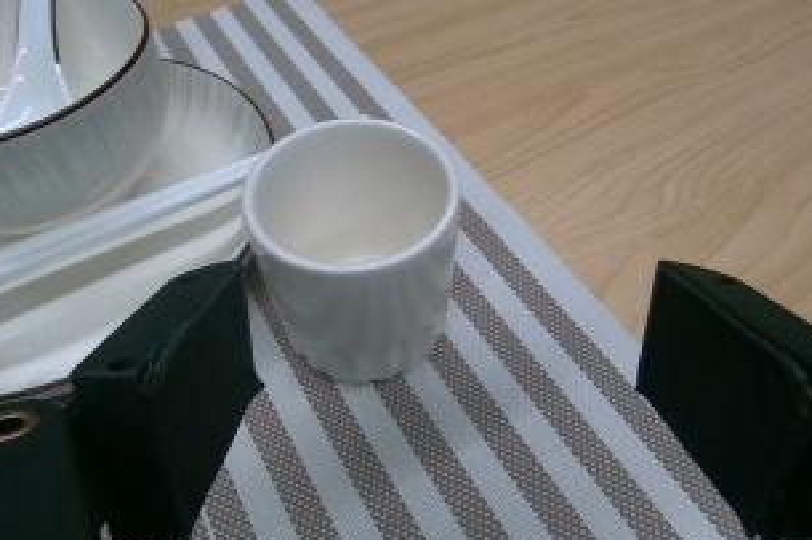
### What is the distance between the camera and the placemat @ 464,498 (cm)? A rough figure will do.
19

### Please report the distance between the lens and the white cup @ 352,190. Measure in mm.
203

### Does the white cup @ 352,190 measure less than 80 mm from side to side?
yes

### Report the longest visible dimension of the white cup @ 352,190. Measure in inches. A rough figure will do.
3

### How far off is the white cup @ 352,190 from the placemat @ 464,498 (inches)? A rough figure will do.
4

